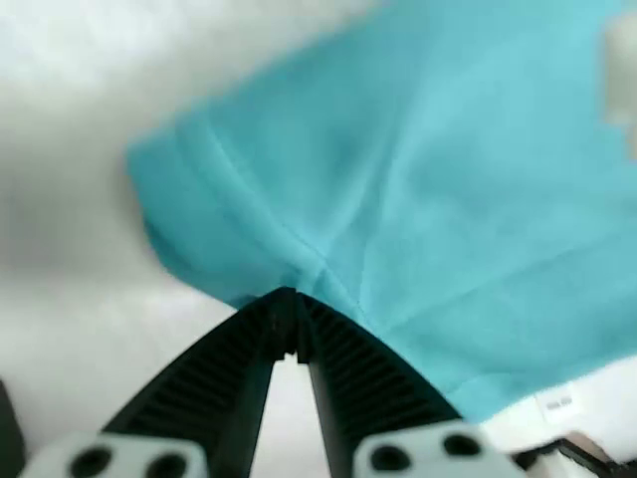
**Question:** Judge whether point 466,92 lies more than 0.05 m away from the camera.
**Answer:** yes

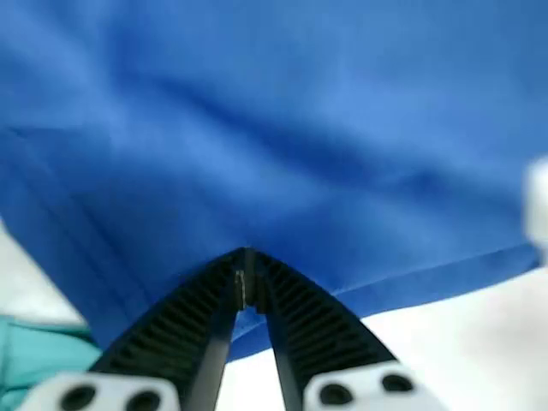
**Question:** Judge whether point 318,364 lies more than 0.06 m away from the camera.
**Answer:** yes

